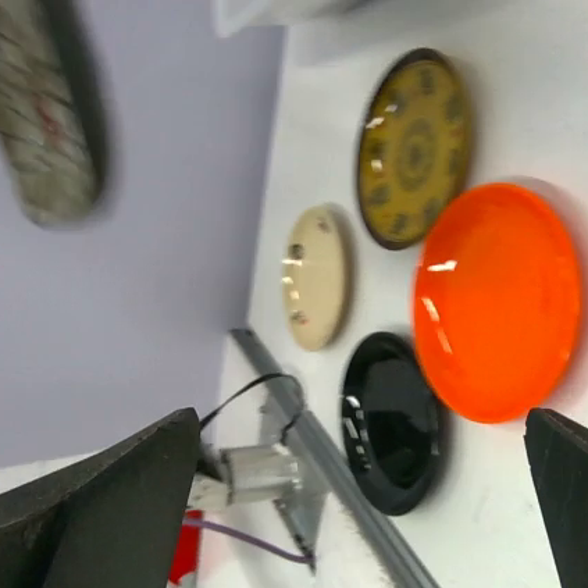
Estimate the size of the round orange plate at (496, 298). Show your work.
Physical size ≈ 14.5 cm
Opposite edges: (497, 184), (497, 421)
Size in the image = 421 - 184 = 237 px
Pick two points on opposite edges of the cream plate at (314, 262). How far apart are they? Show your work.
Physical size ≈ 14.8 cm
Opposite edges: (315, 207), (315, 349)
Size in the image = 349 - 207 = 142 px
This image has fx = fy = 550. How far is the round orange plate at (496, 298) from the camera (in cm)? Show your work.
Depth = focal length · physical size / size in the image = 550 · 14.5 / 237 = 33.6 cm
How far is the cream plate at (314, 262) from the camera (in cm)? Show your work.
Depth = focal length · physical size / size in the image = 550 · 14.8 / 142 = 57.3 cm
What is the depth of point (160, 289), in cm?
78.8
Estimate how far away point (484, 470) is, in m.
0.366
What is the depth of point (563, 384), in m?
0.309
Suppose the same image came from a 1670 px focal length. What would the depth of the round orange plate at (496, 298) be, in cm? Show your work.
Depth = focal length · physical size / size in the image = 1670 · 14.5 / 237 = 102.2 cm
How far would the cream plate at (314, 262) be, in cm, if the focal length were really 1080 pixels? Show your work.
Depth = focal length · physical size / size in the image = 1080 · 14.8 / 142 = 112.6 cm
